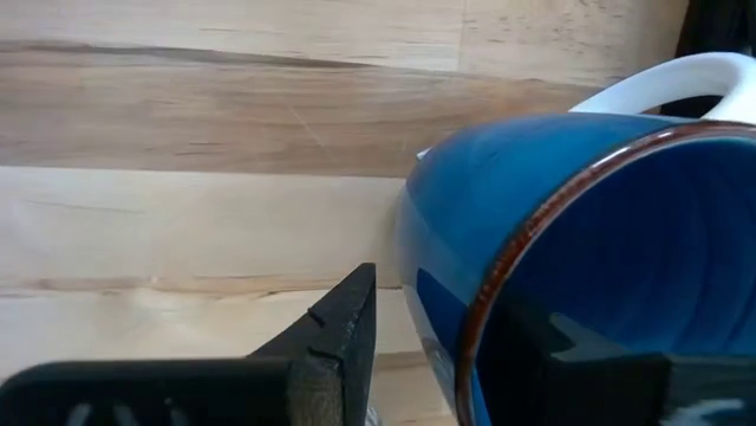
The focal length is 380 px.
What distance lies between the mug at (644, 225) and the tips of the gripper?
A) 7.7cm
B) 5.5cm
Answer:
A
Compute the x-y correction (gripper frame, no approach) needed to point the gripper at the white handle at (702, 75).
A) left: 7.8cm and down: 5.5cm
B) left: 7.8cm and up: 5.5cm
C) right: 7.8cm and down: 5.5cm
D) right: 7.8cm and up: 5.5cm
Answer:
D
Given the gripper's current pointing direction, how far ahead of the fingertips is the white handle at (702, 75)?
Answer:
1.7cm
